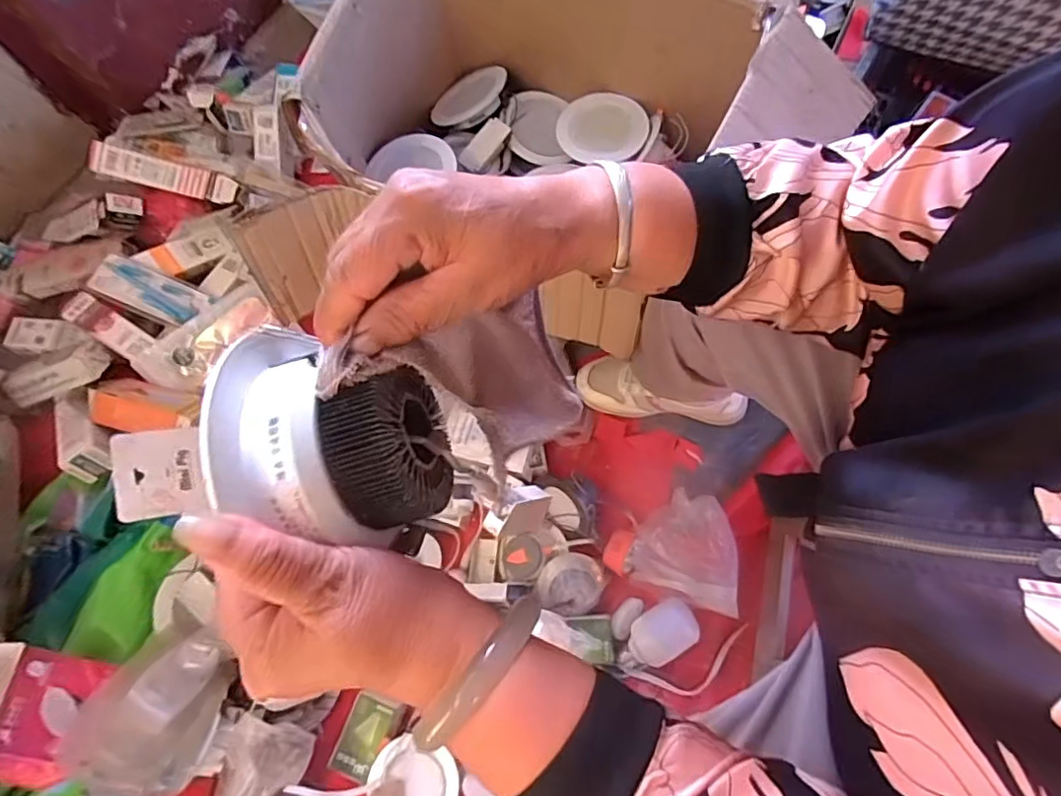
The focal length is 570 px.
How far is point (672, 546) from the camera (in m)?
0.679
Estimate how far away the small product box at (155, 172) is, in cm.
91.2
